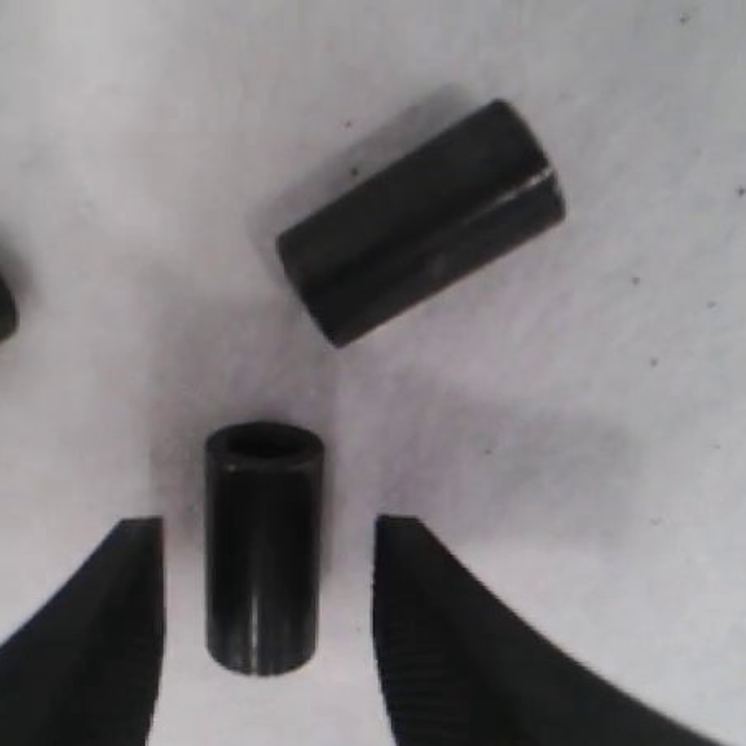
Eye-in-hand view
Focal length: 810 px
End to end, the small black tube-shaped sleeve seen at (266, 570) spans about four centimetres.
